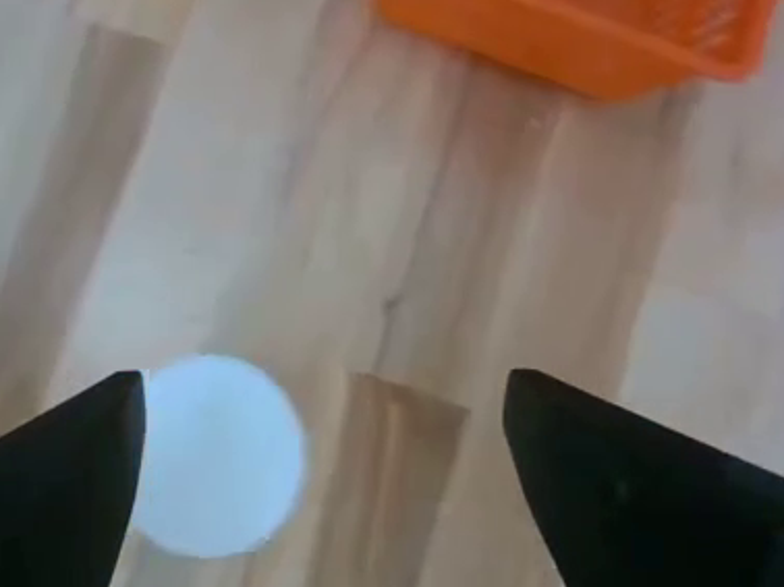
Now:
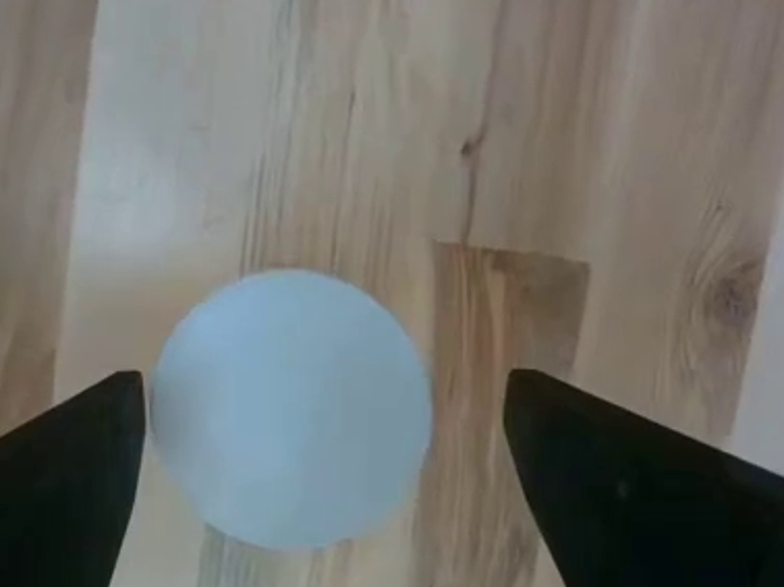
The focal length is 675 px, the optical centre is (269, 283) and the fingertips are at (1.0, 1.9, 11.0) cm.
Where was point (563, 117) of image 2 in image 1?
[463, 295]
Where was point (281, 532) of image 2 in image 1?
[188, 540]
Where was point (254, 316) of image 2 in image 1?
[198, 380]
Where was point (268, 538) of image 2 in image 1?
[185, 547]
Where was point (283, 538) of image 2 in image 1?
[188, 545]
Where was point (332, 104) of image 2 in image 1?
[294, 256]
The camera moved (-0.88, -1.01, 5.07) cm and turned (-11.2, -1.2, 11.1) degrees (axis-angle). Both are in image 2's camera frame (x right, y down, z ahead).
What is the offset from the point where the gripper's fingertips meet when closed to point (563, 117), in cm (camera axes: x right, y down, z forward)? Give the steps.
Match in image 1: (463, 295)
Lens distortion: small
Corrected for the turn = (463, 295) rotated by (11.2, 1.2, -11.1) degrees = (468, 122)
Disparity in x = 468 - 563 = -95 px
Pixels from centre = 468 - 269 = 199 px
Depth = (focal length · move right - pixels from centre · move ahead) / disparity = (675 · (-0.88) - 199 · 5.07) / (-95) = (-594 - 1008.93) / (-95) = -1602.93 / (-95) = 16.9 cm
Right of the camera = (x - centre x) · depth / focal length = (563 - 269) · 16.9 / 675 = 7.4 cm
Down from the camera = (y - centre y) · depth / focal length = (117 - 283) · 16.9 / 675 = -4.2 cm
Offset = (right, down, depth) - fingertips = (7.4, -4.2, 16.9) - (1.0, 1.9, 11.0) = (6.4, -6.1, 5.9) cm
Between the fingers? no
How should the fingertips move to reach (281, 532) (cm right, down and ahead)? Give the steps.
Match in image 1: (188, 540)
Lens distortion: small
Corrected for the turn = (188, 540) rotated by (11.2, 1.2, -11.1) degrees = (242, 407)
Disparity in y = 407 - 532 = -125 px
Pixels from centre = 407 - 283 = 124 px
Depth = (focal length · move down - pixels from centre · move ahead) / disparity = (675 · (-1.01) - 124 · 5.07) / (-125) = (-681.75 - 628.68) / (-125) = -1310.43 / (-125) = 10.5 cm
Right of the camera = (x - centre x) · depth / focal length = (281 - 269) · 10.5 / 675 = 0.2 cm
Down from the camera = (y - centre y) · depth / focal length = (532 - 283) · 10.5 / 675 = 3.9 cm
Offset = (right, down, depth) - fingertips = (0.2, 3.9, 10.5) - (1.0, 1.9, 11.0) = (-0.8, 2.0, -0.5) cm
Between the fingers? maybe
